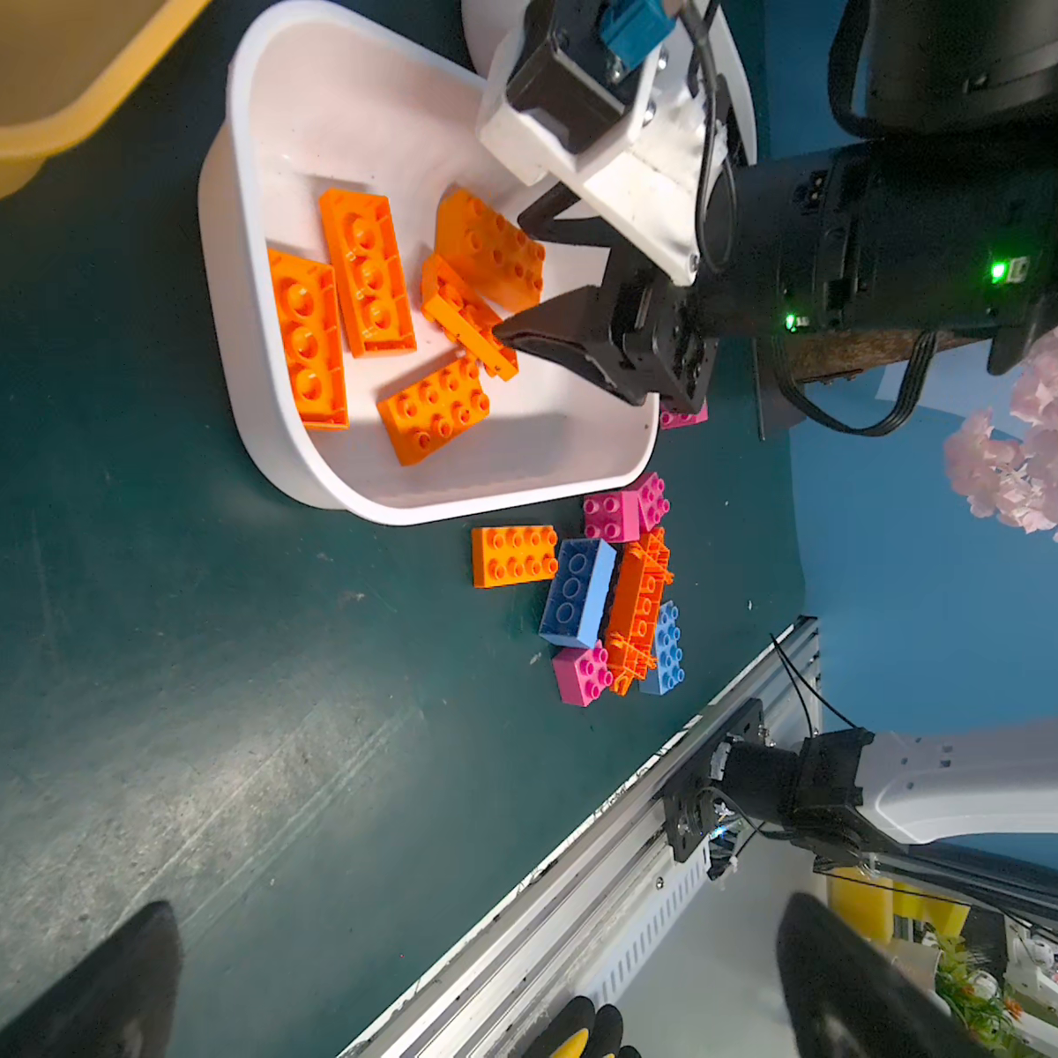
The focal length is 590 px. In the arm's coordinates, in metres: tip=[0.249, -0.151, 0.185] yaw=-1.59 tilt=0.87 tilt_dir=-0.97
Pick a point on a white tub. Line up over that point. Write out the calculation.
White tub: pixel (351, 108)
Going straight down, the gripper lands at: (146, 728)
Offset right in the picture ≈ 0.068 m
Offset up in the picture ≈ 0.230 m
Picture right, in the arm's axes = (cos(yaw), sin(yaw)) = (cos(-1.59), sin(-1.59)) = (-0.019, -1.000)
Picture up, in the arm's axes = (-sin(yaw), cos(yaw)) = (1.000, -0.019)
Move = offset right × picture right + offset up × picture up = 0.068 × (-0.019, -1.000) + 0.230 × (1.000, -0.019) = (0.229, -0.072) m
Goal = tip + move = (0.249, -0.151) + (0.229, -0.072) = (0.478, -0.223) m
Length of the move = √(0.229² + (-0.072)²) = 0.240 m
Lined up before the move (within 0.02 m)? 0.240 ≥ 0.02, so no
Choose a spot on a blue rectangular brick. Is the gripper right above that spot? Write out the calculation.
Blue rectangular brick: pixel (574, 607)
Going straight down, the gripper lands at: (146, 728)
Offset right in the picture ≈ 0.237 m
Offset up in the picture ≈ 0.034 m
Picture right, in the arm's axes = (cos(yaw), sin(yaw)) = (cos(-1.59), sin(-1.59)) = (-0.019, -1.000)
Picture up, in the arm's axes = (-sin(yaw), cos(yaw)) = (1.000, -0.019)
Move = offset right × picture right + offset up × picture up = 0.237 × (-0.019, -1.000) + 0.034 × (1.000, -0.019) = (0.029, -0.238) m
Goal = tip + move = (0.249, -0.151) + (0.029, -0.238) = (0.278, -0.389) m
Length of the move = √(0.029² + (-0.238)²) = 0.240 m
Lined up (within 0.02 m)? 0.240 ≥ 0.02, so no
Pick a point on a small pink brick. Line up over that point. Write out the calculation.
Small pink brick: pixel (580, 666)
Going straight down, the gripper lands at: (146, 728)
Offset right in the picture ≈ 0.249 m
Offset up in the picture ≈ -0.003 m
Picture right, in the arm's axes = (cos(yaw), sin(yaw)) = (cos(-1.59), sin(-1.59)) = (-0.019, -1.000)
Picture up, in the arm's axes = (-sin(yaw), cos(yaw)) = (1.000, -0.019)
Move = offset right × picture right + offset up × picture up = 0.249 × (-0.019, -1.000) + (-0.003) × (1.000, -0.019) = (-0.008, -0.249) m
Goal = tip + move = (0.249, -0.151) + (-0.008, -0.249) = (0.241, -0.400) m
Length of the move = √((-0.008)² + (-0.249)²) = 0.249 m
Lined up before the move (within 0.02 m)? 0.249 ≥ 0.02, so no
